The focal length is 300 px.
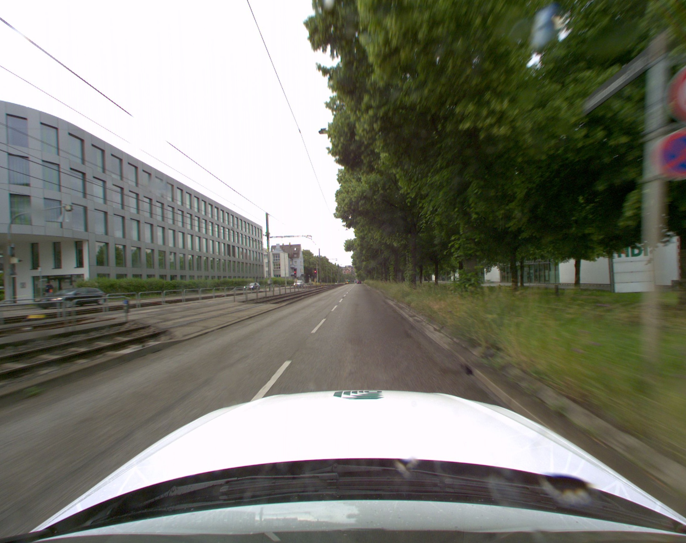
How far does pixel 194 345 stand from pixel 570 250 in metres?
22.8

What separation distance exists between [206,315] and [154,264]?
3633 cm

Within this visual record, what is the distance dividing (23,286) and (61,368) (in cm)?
4083

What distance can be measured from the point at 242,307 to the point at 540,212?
15.8 meters

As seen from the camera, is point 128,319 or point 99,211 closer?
point 128,319

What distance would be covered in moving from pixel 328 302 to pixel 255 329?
1096 centimetres

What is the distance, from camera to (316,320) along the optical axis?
1092 centimetres

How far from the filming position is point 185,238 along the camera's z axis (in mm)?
50436

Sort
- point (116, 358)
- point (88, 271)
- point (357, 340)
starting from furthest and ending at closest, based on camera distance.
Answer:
1. point (88, 271)
2. point (357, 340)
3. point (116, 358)

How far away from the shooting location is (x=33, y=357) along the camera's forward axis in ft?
22.5

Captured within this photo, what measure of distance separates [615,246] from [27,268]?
4969 cm

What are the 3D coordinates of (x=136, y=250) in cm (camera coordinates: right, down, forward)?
(-2705, -261, 4001)

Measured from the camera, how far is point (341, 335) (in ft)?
25.6

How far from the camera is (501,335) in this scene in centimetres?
483

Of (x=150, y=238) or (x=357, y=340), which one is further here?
(x=150, y=238)

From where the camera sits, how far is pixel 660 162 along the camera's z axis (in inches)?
101

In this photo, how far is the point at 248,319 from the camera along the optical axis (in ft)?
39.1

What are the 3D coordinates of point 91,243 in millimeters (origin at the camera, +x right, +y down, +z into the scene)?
(-27052, -2941, 33089)

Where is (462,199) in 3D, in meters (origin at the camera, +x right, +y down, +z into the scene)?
(3.50, -2.07, 8.56)

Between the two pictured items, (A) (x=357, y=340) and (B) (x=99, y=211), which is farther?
(B) (x=99, y=211)

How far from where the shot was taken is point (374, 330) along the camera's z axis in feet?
27.5

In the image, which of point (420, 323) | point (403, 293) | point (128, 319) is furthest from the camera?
point (403, 293)

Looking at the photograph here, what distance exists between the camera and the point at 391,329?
8552 mm
